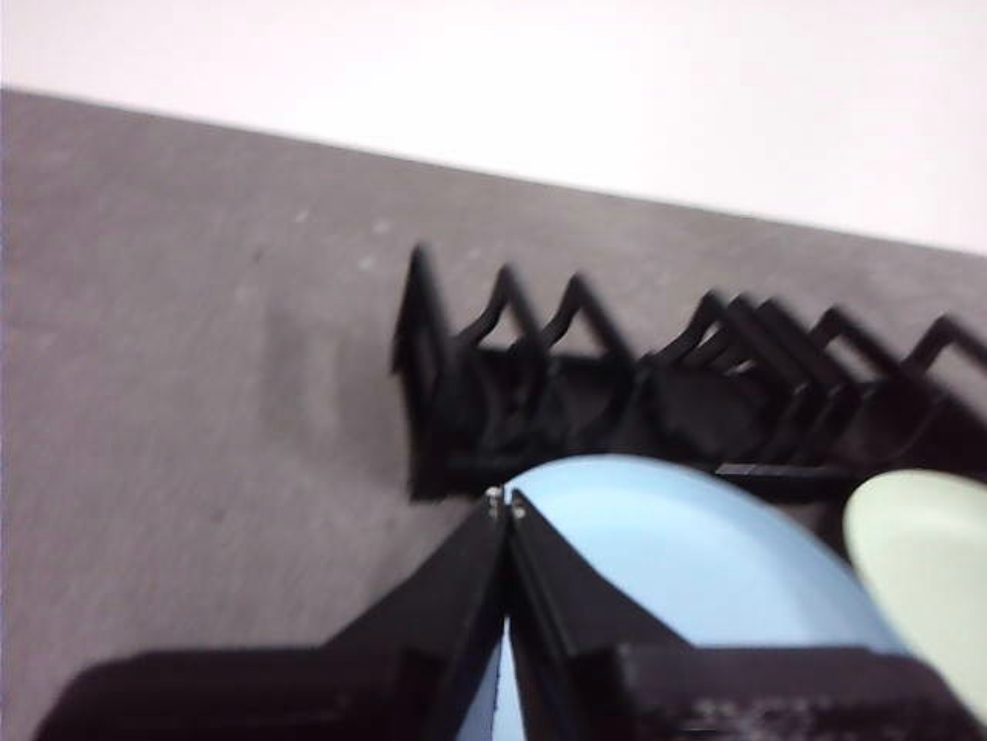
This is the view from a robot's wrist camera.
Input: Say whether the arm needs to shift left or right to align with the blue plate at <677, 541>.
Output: right
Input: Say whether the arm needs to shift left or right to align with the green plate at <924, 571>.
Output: right
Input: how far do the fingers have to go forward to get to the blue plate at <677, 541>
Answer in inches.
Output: 7.5 in
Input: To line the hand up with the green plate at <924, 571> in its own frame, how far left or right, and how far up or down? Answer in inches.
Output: right: 9.0 in / down: 6.5 in
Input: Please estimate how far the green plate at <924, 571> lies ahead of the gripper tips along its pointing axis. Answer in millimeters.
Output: 208 mm
